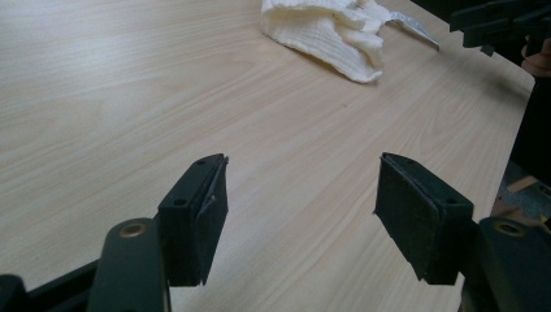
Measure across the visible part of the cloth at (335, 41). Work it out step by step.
Actual size ≈ 11.0 cm
Endpoints: (277, 41), (382, 41)
Size in the image = 382 − 277 = 105 px
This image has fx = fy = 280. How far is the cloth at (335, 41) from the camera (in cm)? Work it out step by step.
Distance = focal length × actual size ÷ size in the image = 280 × 11.0 ÷ 105 = 29.3 cm
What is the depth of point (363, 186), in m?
0.21
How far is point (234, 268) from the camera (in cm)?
15.3
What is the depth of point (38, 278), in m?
0.13
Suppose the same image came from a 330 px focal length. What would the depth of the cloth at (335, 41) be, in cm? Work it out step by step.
Distance = focal length × actual size ÷ size in the image = 330 × 11.0 ÷ 105 = 34.6 cm
